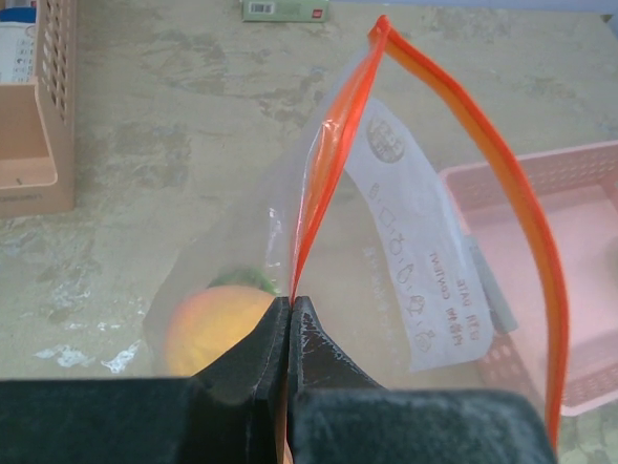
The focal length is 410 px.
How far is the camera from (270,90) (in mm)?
476

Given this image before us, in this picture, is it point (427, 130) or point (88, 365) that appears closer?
point (88, 365)

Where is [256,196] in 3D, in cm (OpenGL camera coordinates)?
(-5.2, 3.5, -40.6)

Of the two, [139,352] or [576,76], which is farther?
[576,76]

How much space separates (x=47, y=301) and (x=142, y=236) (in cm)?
8.9

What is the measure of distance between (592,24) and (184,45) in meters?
0.67

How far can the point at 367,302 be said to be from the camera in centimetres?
37.3

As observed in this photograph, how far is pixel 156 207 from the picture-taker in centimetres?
38.1

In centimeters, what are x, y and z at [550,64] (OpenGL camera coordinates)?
(36.3, 25.2, -60.5)

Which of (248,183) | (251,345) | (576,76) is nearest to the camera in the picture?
(251,345)

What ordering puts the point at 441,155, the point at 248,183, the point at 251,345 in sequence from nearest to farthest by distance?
the point at 251,345
the point at 248,183
the point at 441,155

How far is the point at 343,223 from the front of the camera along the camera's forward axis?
0.41 m

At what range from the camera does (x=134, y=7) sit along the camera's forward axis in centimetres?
50.3

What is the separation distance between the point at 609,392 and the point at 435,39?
19.37 inches

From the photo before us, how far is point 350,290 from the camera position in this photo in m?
0.38

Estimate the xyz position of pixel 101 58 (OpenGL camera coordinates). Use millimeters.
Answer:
(-231, 193, -455)

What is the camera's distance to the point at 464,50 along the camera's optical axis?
58.2 cm

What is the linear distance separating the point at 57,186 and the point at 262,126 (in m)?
0.21

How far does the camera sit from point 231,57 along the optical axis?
19.34 inches

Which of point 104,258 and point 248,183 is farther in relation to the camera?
point 248,183

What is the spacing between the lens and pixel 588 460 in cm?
34.0

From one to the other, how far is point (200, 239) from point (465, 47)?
0.47 metres

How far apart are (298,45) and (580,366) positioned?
1.566ft
